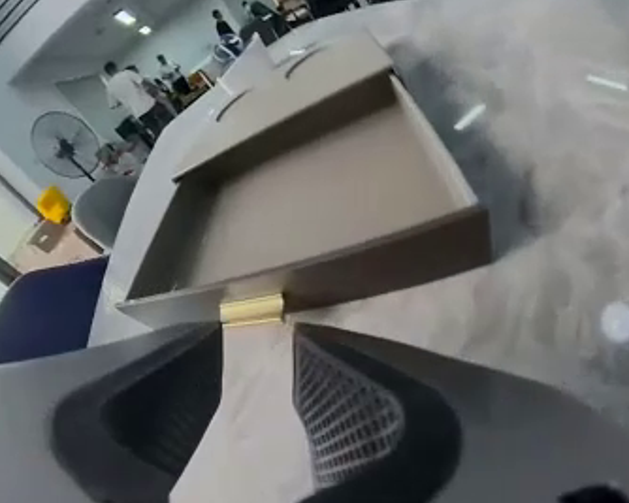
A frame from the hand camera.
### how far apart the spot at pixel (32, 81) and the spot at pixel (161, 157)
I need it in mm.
4607mm

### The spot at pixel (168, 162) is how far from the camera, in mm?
506mm

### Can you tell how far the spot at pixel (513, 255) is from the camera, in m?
0.127m

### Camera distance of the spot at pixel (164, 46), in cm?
416.1cm

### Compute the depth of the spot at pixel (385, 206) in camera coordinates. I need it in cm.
17.6cm

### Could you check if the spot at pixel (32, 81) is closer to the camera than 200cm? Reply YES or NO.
NO

